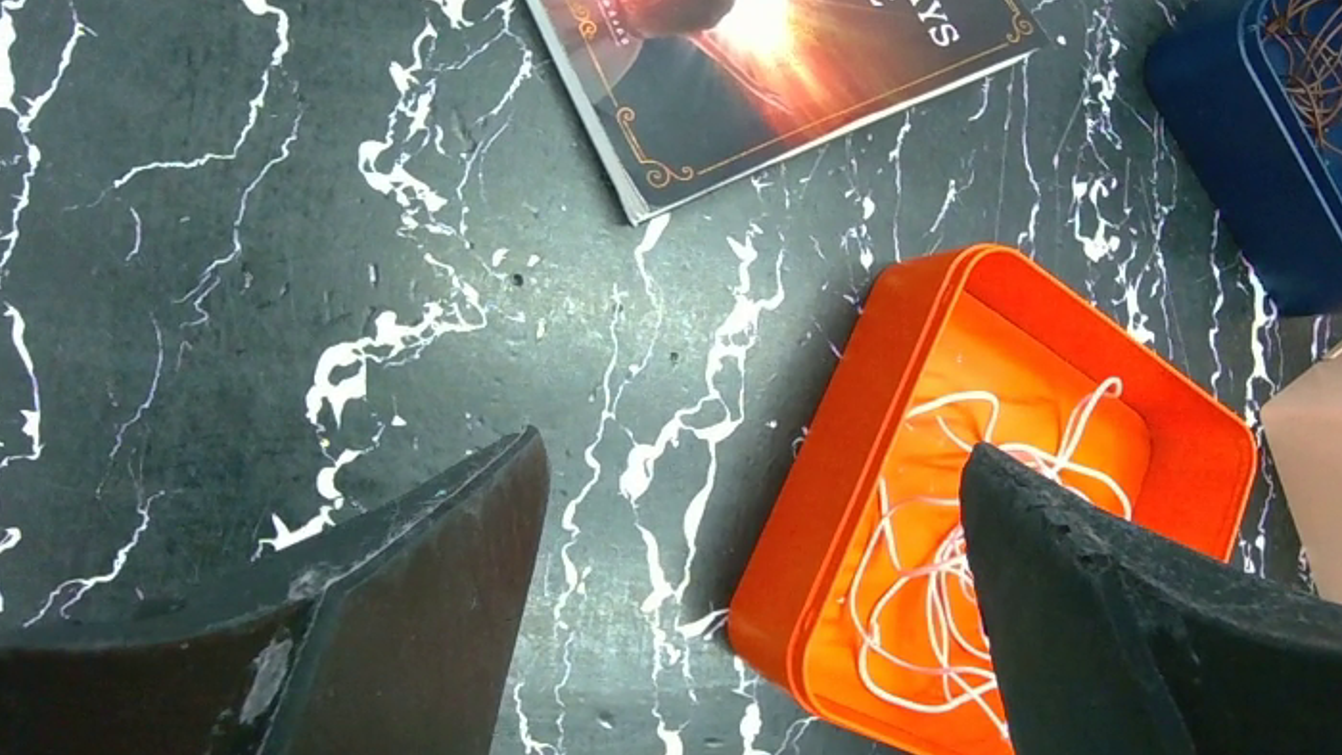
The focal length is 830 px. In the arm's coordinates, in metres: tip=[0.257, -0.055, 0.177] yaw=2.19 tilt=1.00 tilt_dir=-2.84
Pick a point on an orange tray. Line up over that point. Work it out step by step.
Orange tray: at (974, 322)
Going straight down, the gripper lands at: (550, 420)
Gap right in the picture ~ 0.188 m
Gap up in the picture ~ 0.042 m
Picture right, in the arm's axes = (cos(yaw), sin(yaw)) = (cos(2.19), sin(2.19)) = (-0.580, 0.814)
Picture up, in the arm's axes = (-sin(yaw), cos(yaw)) = (-0.814, -0.580)
Move = gap right * picture right + gap up * picture up = 0.188 * (-0.580, 0.814) + 0.042 * (-0.814, -0.580) = (-0.143, 0.129) m
Goal = tip + move = (0.257, -0.055) + (-0.143, 0.129) = (0.114, 0.074) m
Length of the move = sqrt((-0.143)**2 + 0.129**2) = 0.193 m
Lined up to begin with (within 0.02 m)? 0.193 >= 0.02, so no
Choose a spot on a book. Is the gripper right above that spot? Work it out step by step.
Book: at (760, 10)
Going straight down, the gripper lands at: (550, 420)
Gap right in the picture ~ 0.075 m
Gap up in the picture ~ 0.159 m
Picture right, in the arm's axes = (cos(yaw), sin(yaw)) = (cos(2.19), sin(2.19)) = (-0.580, 0.814)
Picture up, in the arm's axes = (-sin(yaw), cos(yaw)) = (-0.814, -0.580)
Move = gap right * picture right + gap up * picture up = 0.075 * (-0.580, 0.814) + 0.159 * (-0.814, -0.580) = (-0.173, -0.031) m
Goal = tip + move = (0.257, -0.055) + (-0.173, -0.031) = (0.084, -0.086) m
Length of the move = sqrt((-0.173)**2 + (-0.031)**2) = 0.176 m
Lined up (within 0.02 m)? 0.176 >= 0.02, so no
